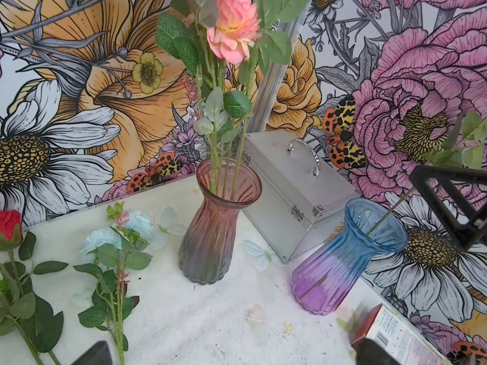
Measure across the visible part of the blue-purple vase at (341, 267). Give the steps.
Physical size ≈ 22.9 cm
Edge pixels: (308, 310), (387, 210)
Size in the image = √((387 - 308)² + (310 - 210)²) = 127 px
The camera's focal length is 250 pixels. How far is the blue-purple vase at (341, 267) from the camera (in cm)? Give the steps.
Depth = focal length · physical size / size in the image = 250 · 22.9 / 127 = 45.1 cm
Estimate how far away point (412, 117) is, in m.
0.503
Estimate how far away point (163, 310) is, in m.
0.435
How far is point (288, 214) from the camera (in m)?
0.536
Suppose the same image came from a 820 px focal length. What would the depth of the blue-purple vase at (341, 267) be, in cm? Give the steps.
Depth = focal length · physical size / size in the image = 820 · 22.9 / 127 = 147.9 cm
